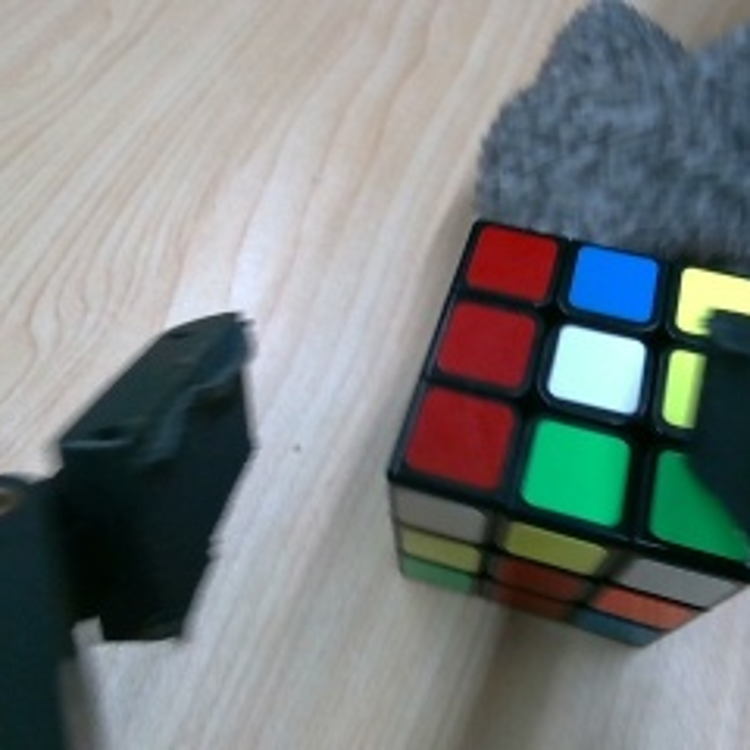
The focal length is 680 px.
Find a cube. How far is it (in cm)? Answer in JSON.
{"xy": [576, 423], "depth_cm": 10.3}
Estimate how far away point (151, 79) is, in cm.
24.0
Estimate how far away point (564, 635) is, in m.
0.142
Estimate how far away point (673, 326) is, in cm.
11.1
